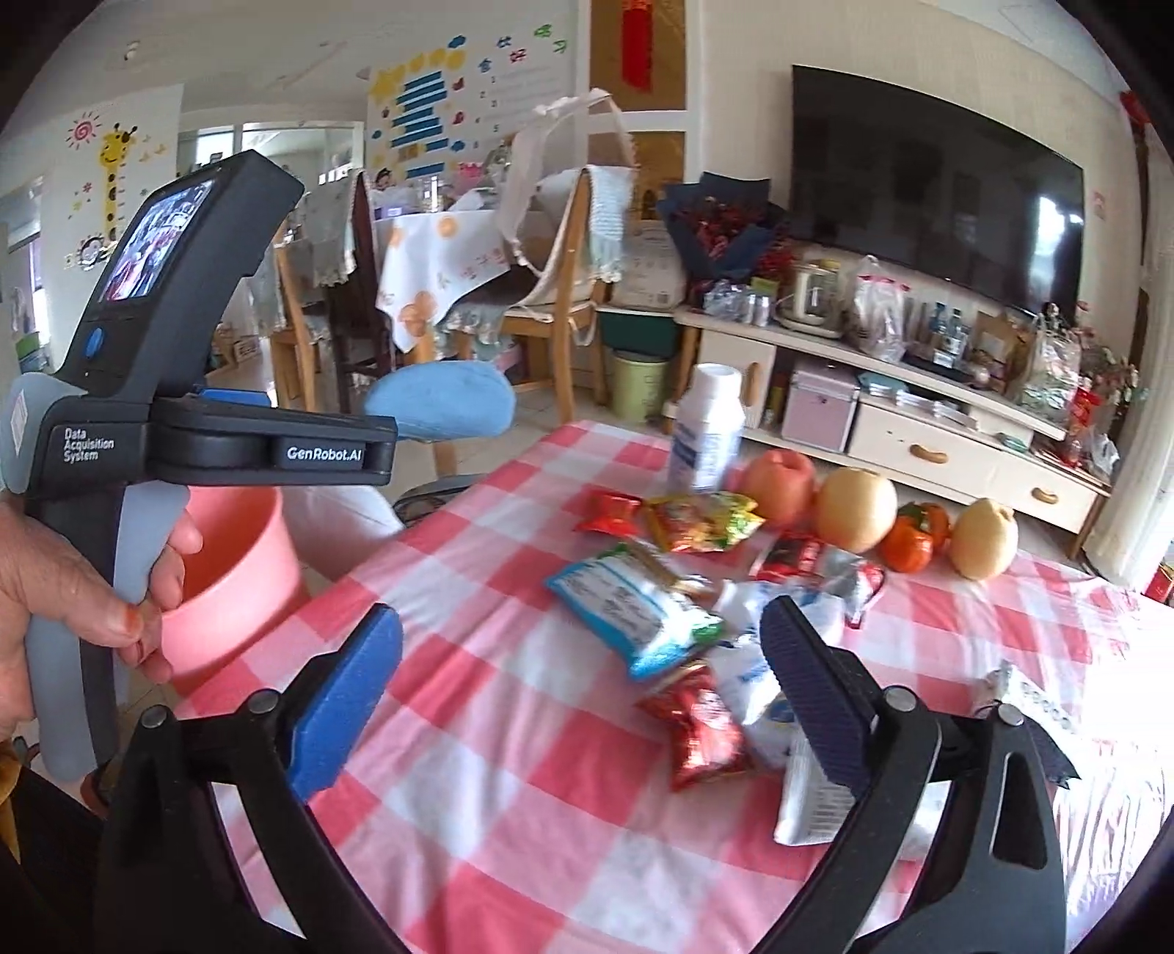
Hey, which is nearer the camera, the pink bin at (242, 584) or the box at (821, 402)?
the pink bin

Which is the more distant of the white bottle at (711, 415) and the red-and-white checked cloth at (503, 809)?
the white bottle

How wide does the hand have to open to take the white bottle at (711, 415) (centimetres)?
6.0 centimetres

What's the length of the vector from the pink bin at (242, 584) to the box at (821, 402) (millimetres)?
1421 millimetres

